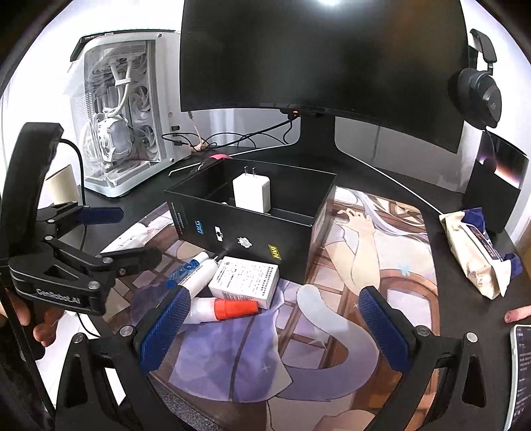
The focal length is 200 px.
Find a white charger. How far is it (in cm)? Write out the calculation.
Location: (251, 193)
Opposite edges: (233, 190), (270, 189)
Apparent size = √((270 − 233)² + (190 − 189)²) = 37 px
Actual size ≈ 5.0 cm
Depth = focal length × actual size / apparent size = 200 × 5.0 / 37 = 27.0 cm
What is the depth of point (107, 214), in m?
0.170
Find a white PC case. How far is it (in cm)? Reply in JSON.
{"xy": [119, 123], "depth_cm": 33.8}
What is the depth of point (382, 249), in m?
0.234
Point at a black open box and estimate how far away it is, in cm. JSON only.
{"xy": [242, 229], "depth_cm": 18.7}
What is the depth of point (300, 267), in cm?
18.3
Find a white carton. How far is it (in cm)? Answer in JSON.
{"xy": [246, 282], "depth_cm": 17.7}
